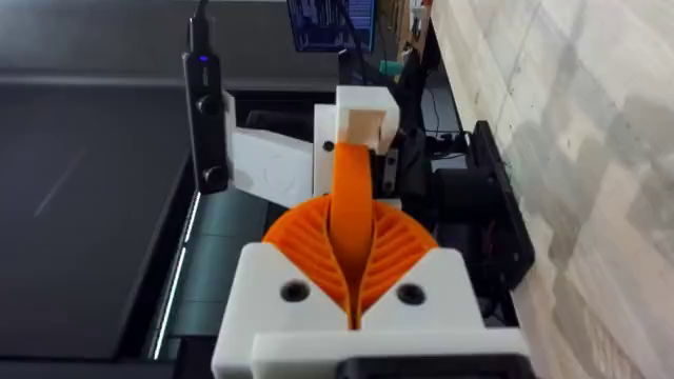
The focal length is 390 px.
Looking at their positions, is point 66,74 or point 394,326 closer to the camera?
point 394,326

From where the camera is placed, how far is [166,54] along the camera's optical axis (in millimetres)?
2219

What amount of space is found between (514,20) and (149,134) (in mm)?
2214

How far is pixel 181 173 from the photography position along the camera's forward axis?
2060mm

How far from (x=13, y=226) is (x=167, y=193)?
807 millimetres

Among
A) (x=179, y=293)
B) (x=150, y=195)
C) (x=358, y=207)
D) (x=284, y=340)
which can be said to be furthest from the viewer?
(x=179, y=293)

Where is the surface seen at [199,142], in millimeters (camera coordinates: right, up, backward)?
(-114, 33, -310)

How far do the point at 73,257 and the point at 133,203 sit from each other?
0.367 m

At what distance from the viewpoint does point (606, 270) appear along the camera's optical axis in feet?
0.746

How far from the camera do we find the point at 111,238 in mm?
1917

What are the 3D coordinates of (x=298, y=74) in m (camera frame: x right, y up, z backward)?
(-0.229, 0.584, -2.048)

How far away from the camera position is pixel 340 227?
0.477 feet

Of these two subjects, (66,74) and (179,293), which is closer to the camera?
(66,74)

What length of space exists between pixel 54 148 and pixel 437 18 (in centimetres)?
236.5

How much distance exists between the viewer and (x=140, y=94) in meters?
2.325

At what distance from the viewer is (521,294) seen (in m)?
0.333

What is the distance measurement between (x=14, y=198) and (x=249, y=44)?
59.43 inches

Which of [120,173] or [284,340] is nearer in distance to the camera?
[284,340]

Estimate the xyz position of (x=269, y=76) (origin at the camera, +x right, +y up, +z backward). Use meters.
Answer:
(-0.391, 0.580, -2.076)

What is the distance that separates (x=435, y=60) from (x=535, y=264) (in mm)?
835

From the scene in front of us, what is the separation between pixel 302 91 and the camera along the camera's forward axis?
2.093m

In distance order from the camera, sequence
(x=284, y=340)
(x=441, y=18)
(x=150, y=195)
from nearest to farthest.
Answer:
(x=284, y=340)
(x=441, y=18)
(x=150, y=195)

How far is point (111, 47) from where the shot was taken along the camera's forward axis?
7.443ft
